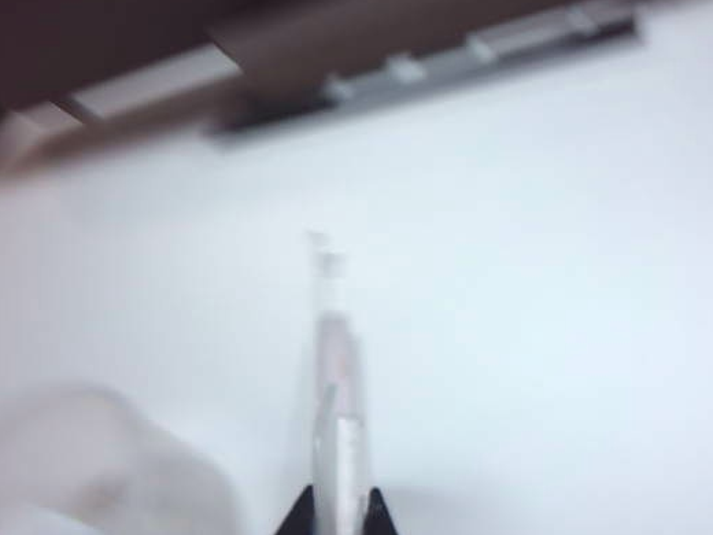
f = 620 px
Question: For this image, determine the depth of the spot at <55, 22>.
Answer: Its depth is about 65.5cm.

Question: Nearer to camera: the spot at <380, 534>, or the spot at <7, 413>?
Answer: Looks like the spot at <380, 534>.

Question: What distance is there between the spot at <392, 340> and the spot at <676, 465>?
Answer: Looks like 14.1cm.

Question: what depth is the spot at <45, 497> at
Answer: About 35.7cm from the camera.

Question: What depth would a depth sensor at the camera report for the spot at <676, 465>?
Answer: I'd estimate 21.1cm.

Question: What depth would a depth sensor at the camera report for the spot at <376, 347>?
Answer: 31.7cm or so.

Question: Work out how far the spot at <392, 340> is from the camera's viewpoint.
Answer: Approximately 31.3cm.

